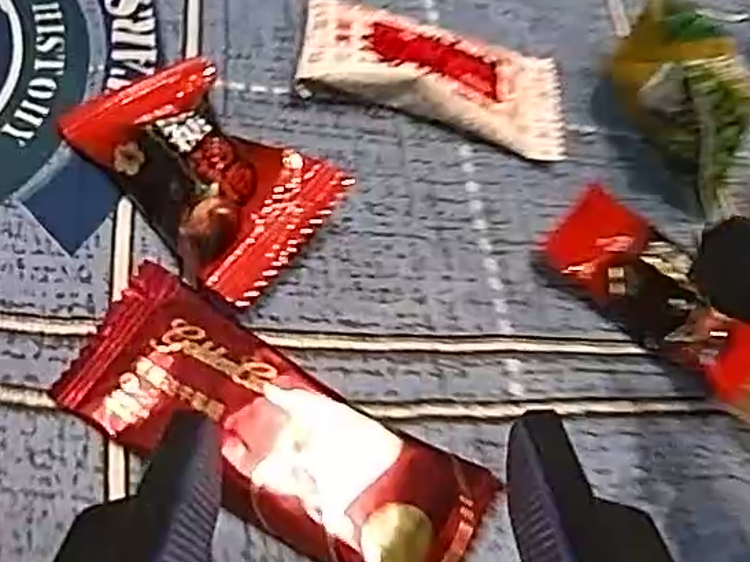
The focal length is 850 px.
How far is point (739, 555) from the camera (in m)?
0.167
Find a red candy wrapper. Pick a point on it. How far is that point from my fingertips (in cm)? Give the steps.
Where the fingertips would meet: at (357, 444), depth ≈ 13.1 cm
Red candy wrapper: at (348, 492), depth ≈ 14.3 cm
Ahead = object depth − fingertip depth = 14.3 − 13.1 = 1.2 cm
Right of the fingertips ≈ -0.2 cm
Down from the fingertips ≈ 1.2 cm
Distance = √(ahead² + right² + down²) = √(1.2² + (-0.2)² + 1.2²) = 1.7 cm
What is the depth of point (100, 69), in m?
0.192
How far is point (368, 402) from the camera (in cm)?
16.5
